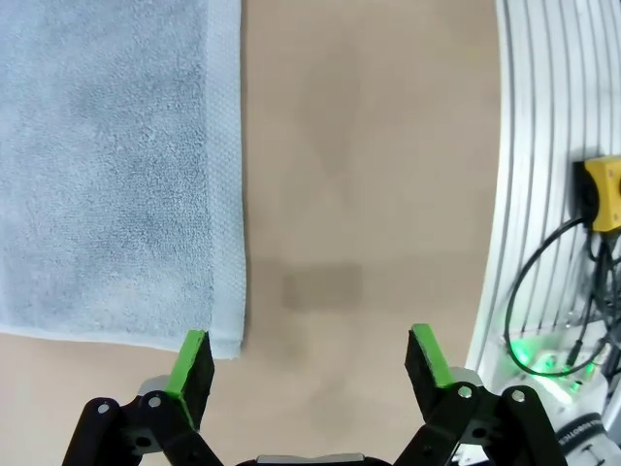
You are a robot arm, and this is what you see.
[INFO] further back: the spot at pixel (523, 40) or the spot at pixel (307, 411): spot at pixel (523, 40)
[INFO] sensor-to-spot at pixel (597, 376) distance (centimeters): 33.2
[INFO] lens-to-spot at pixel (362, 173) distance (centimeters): 17.6
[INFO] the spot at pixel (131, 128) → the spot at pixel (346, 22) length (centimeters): 12.3
